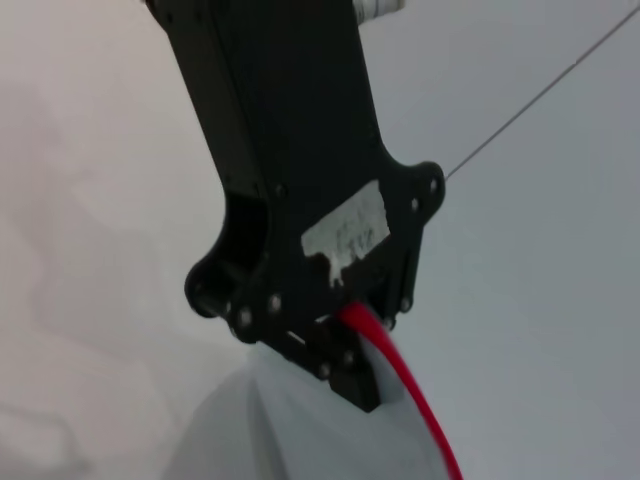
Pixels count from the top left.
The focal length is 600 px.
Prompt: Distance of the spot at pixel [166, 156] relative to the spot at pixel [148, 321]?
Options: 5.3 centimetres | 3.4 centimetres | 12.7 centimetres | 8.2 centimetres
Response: 8.2 centimetres

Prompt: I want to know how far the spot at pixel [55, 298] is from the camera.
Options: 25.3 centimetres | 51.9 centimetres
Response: 25.3 centimetres

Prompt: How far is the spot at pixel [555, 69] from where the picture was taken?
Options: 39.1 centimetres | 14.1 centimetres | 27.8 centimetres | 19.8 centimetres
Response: 39.1 centimetres

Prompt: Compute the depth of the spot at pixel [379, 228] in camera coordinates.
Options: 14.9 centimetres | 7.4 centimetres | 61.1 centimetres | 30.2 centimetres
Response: 14.9 centimetres

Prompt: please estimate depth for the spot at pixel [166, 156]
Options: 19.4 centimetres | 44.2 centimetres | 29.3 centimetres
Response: 29.3 centimetres

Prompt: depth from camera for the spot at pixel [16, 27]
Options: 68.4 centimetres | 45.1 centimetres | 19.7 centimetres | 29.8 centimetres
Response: 29.8 centimetres

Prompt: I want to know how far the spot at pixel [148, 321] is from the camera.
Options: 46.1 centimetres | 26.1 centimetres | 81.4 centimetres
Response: 26.1 centimetres

